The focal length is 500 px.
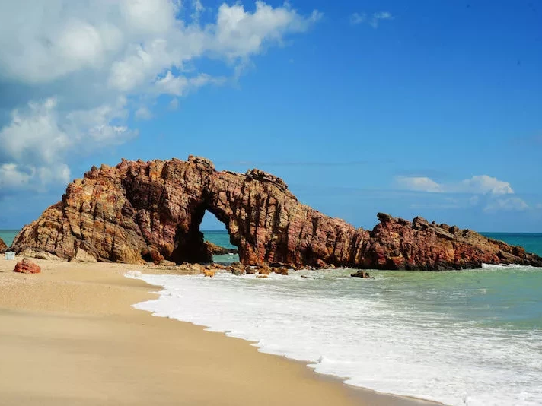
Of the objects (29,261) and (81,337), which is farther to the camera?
(29,261)

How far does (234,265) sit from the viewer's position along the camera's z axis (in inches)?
1383

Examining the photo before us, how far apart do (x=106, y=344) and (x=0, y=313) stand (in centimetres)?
424

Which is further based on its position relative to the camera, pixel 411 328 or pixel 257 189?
pixel 257 189

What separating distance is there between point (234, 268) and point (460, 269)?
58.5ft

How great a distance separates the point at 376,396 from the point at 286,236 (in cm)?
3151

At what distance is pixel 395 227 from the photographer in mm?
40526

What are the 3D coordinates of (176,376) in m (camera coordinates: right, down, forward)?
(-1.38, 2.53, 7.28)

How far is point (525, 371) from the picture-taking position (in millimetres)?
8695

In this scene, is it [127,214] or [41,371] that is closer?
[41,371]

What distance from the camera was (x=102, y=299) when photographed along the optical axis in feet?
51.2

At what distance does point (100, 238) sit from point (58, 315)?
2388 centimetres

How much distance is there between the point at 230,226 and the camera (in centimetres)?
3911

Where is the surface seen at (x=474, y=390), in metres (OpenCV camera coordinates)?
(3.05, 2.81, 7.39)

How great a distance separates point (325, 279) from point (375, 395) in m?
23.3

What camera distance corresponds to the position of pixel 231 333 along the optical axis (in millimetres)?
11422

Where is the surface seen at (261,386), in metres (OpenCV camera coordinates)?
(-0.13, 2.62, 7.11)

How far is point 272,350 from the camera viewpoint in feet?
31.8

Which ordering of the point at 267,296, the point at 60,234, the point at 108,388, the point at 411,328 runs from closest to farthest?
the point at 108,388, the point at 411,328, the point at 267,296, the point at 60,234

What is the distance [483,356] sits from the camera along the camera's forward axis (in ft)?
32.3

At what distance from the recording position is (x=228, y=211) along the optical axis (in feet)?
127

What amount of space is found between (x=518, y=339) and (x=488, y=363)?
3288 millimetres

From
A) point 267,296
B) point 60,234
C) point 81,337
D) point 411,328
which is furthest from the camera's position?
point 60,234
